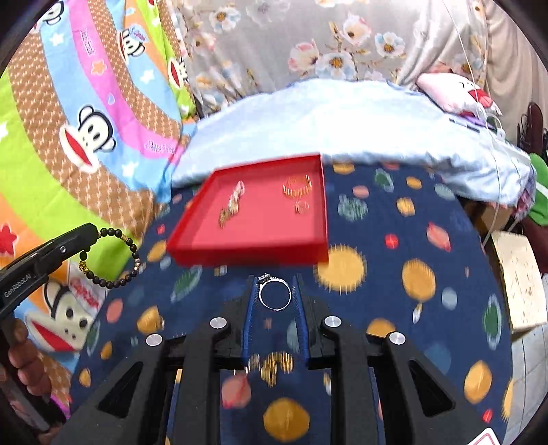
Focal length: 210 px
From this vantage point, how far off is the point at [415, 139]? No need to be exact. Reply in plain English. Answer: That's 421 millimetres.
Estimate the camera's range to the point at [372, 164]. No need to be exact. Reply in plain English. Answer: It's 421 millimetres away.
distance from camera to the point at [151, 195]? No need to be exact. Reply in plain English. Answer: 464 millimetres or so.
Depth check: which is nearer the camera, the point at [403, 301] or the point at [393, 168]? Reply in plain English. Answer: The point at [403, 301] is in front.
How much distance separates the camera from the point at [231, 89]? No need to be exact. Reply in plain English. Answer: Roughly 1027 millimetres from the viewpoint.
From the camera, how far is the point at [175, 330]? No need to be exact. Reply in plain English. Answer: I'd say 248 millimetres.
